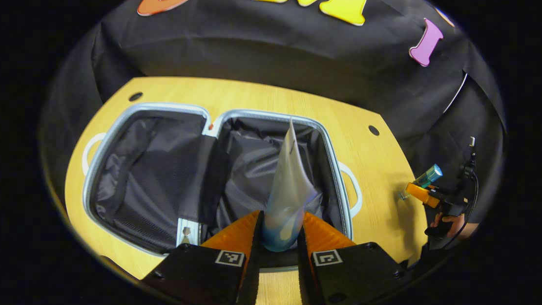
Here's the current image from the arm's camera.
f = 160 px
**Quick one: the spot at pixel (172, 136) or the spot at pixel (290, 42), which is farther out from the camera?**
The spot at pixel (290, 42).

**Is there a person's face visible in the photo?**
No, there is no face in view.

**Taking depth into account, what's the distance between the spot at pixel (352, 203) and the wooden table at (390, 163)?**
265 mm.

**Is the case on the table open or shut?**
Open

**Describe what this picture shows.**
A gripper with orange and black fingers holds a pale, pointed item above a black-lined case on a light wooden table, with dark fabric behind it.

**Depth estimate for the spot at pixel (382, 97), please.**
473 mm.

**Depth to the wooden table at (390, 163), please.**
405 mm.

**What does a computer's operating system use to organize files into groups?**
Folders, or directories

